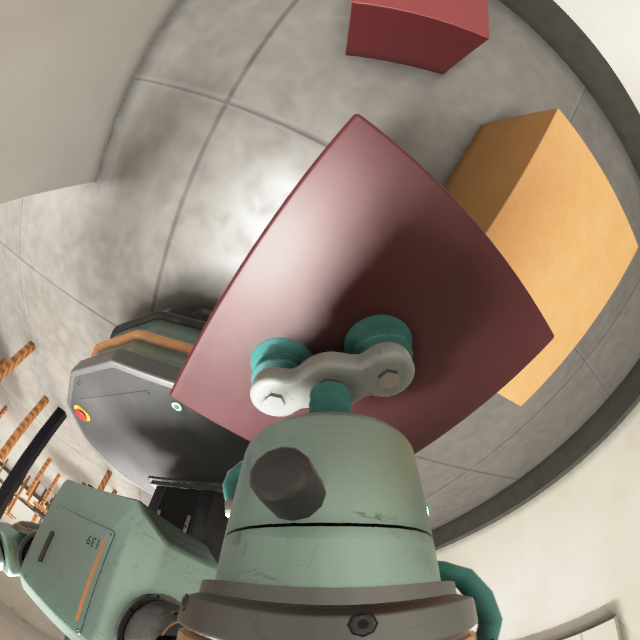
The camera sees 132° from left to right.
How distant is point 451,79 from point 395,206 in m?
0.505

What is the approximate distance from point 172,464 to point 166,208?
52.5cm

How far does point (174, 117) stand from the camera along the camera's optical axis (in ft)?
1.252

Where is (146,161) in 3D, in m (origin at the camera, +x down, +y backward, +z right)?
(-0.320, -0.421, -0.350)

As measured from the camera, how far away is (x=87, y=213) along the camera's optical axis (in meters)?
0.466

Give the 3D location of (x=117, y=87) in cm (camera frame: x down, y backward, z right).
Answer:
(-46.2, -30.5, -40.2)

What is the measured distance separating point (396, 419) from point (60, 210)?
84.9 cm

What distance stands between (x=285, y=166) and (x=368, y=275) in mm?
418

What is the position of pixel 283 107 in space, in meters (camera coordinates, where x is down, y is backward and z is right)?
(-0.369, -0.382, -0.063)

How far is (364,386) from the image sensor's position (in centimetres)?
10.9

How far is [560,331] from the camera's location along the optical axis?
32.5 cm

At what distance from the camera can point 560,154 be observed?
0.207m

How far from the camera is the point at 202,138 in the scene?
40.7cm

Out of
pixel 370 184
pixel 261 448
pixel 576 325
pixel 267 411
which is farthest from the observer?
pixel 576 325

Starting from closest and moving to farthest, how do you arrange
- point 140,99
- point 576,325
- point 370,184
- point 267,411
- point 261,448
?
point 261,448 < point 370,184 < point 267,411 < point 576,325 < point 140,99

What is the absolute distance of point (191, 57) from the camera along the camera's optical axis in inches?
12.55

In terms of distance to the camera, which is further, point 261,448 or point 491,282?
point 491,282

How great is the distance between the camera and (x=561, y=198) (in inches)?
9.20

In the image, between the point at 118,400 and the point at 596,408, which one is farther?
the point at 596,408

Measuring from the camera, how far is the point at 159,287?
557mm

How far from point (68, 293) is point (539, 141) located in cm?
106.2

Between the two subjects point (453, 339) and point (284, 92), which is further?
point (284, 92)

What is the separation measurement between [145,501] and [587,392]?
2.384m
